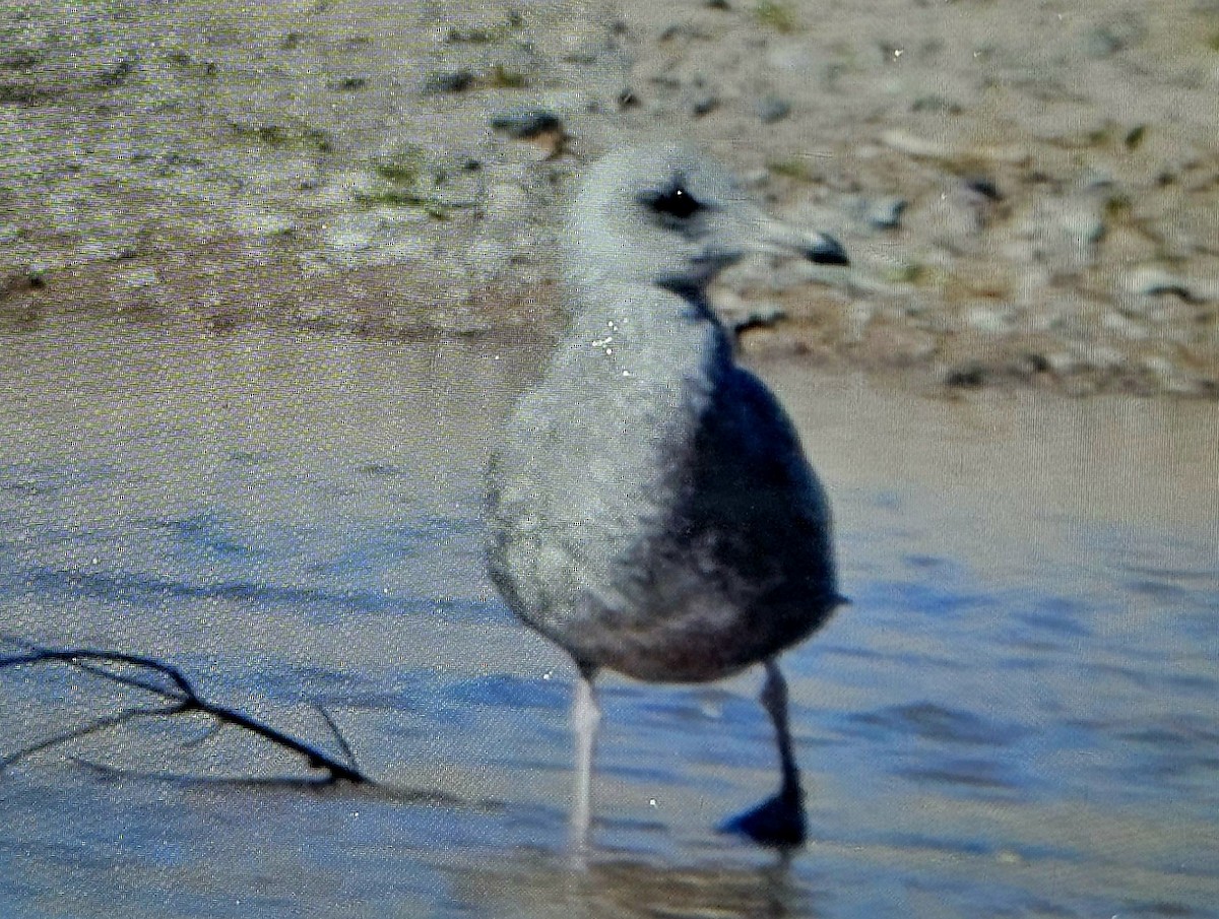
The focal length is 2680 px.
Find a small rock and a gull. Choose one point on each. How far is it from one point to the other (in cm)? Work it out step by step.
Small rock: pixel (526, 122), depth ≈ 150.7 cm
Gull: pixel (663, 466), depth ≈ 153.7 cm
Gap across the image ≈ 20.8 cm
Depth gap = 153.7 − 150.7 = 3.0 cm
Straight-line distance = √(gap across the image² + depth gap²) = √(20.8² + 3.0²) = 21.0 cm
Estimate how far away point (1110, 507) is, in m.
1.475
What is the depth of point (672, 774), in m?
1.491
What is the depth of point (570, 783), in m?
1.510
